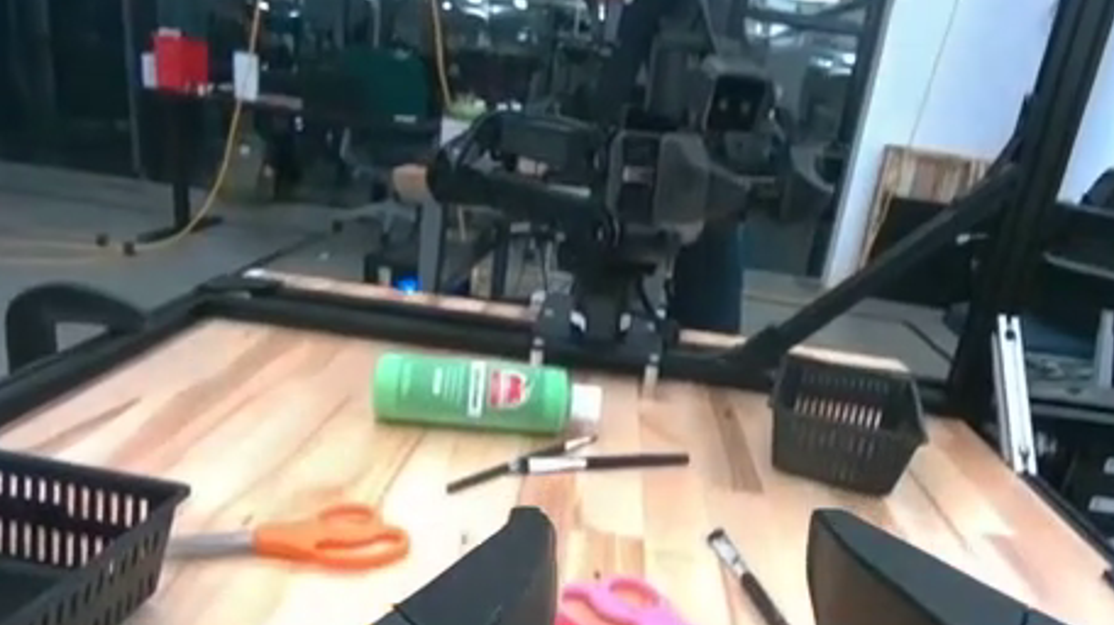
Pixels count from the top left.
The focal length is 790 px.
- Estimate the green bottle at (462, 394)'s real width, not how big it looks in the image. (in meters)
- approximately 0.049 meters
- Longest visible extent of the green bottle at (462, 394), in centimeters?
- approximately 16.0 centimeters
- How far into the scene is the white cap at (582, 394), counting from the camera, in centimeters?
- approximately 58.9 centimeters
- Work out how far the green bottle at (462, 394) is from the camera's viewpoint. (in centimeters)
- approximately 55.9 centimeters
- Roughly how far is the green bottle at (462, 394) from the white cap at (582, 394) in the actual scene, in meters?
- approximately 0.088 meters
